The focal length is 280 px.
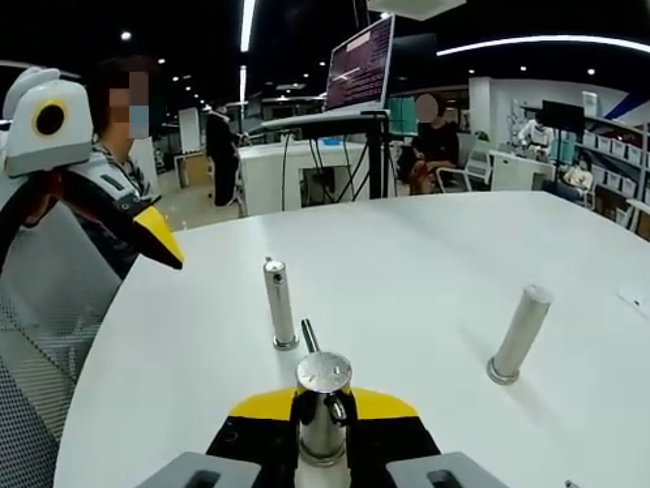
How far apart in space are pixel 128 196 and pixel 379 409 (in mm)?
200

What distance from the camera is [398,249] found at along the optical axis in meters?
0.326

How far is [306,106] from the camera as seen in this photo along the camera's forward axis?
5213 mm

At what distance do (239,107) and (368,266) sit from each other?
225.43 inches

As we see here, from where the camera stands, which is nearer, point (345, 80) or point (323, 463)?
point (323, 463)

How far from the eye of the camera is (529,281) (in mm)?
247

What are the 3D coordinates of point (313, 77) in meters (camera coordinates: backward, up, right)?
(-5.031, 3.479, -0.180)

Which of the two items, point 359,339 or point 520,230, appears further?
point 520,230

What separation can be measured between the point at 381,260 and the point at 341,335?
0.428ft

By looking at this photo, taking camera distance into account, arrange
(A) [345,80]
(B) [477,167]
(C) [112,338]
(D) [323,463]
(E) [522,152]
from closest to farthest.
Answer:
(D) [323,463]
(C) [112,338]
(A) [345,80]
(B) [477,167]
(E) [522,152]

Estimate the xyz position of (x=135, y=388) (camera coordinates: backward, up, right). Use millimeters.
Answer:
(-138, -97, -130)

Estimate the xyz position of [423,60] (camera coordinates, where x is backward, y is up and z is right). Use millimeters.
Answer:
(-1465, 1229, 664)

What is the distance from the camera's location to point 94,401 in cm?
11.9

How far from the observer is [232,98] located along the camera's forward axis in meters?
4.924

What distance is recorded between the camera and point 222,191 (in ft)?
11.406

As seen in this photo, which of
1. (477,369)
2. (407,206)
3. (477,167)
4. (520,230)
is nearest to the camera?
(477,369)

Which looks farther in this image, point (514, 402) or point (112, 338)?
point (112, 338)

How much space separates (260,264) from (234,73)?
5.848 m

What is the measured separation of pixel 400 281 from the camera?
0.260 m

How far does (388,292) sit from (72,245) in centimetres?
35.7

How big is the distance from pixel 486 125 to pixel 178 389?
20.620ft

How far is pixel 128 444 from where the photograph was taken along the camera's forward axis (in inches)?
3.82

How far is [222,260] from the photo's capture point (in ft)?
1.047
